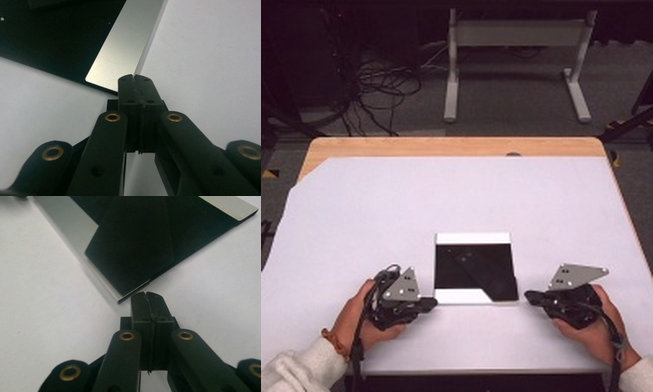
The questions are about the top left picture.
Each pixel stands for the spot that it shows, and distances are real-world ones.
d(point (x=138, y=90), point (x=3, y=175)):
0.09 metres
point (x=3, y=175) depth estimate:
0.10 metres
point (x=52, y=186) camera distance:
0.05 metres
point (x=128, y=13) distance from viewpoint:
0.15 metres
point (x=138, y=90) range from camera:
0.09 metres
